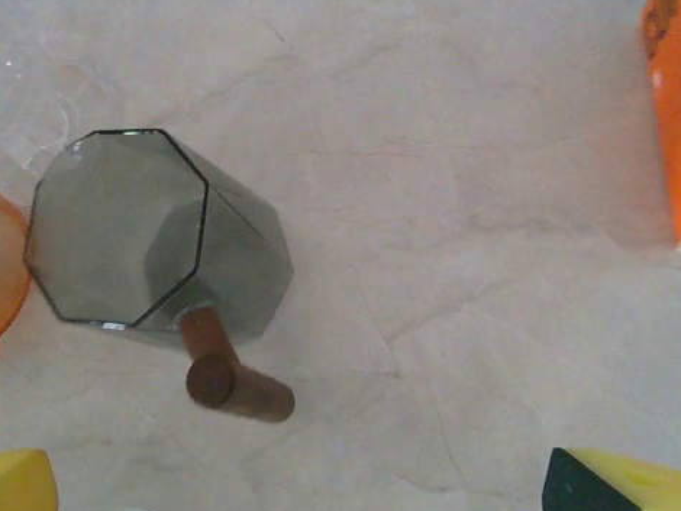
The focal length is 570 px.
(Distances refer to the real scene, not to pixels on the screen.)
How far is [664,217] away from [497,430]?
0.396ft

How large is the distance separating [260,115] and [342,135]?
50 millimetres

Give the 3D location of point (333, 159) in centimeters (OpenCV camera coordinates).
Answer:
(-0.4, -5.1, 30.4)

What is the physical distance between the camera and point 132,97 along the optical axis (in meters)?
0.340

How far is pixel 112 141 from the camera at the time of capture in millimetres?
223

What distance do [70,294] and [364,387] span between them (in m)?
0.141

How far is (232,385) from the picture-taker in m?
0.194

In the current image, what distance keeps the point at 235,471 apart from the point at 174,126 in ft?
0.644

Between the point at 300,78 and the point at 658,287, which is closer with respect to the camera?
the point at 658,287

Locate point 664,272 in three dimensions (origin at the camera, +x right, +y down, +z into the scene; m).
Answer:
(0.141, 0.008, 0.260)

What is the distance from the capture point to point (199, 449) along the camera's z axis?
285mm

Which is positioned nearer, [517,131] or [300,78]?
[517,131]

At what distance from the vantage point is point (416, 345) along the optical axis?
0.275m

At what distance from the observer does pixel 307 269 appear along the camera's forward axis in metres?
0.294

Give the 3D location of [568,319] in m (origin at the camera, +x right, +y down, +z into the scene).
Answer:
(0.102, 0.029, 0.264)

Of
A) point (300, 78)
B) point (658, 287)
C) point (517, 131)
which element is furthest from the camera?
point (300, 78)

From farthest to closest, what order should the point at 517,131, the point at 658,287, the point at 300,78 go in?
1. the point at 300,78
2. the point at 517,131
3. the point at 658,287

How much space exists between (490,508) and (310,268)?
13.8cm

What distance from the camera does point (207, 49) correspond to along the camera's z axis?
33.6 centimetres

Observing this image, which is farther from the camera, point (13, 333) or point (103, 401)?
point (13, 333)

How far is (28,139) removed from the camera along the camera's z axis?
0.350m

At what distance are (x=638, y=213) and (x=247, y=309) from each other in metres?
0.182

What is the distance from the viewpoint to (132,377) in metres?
0.302
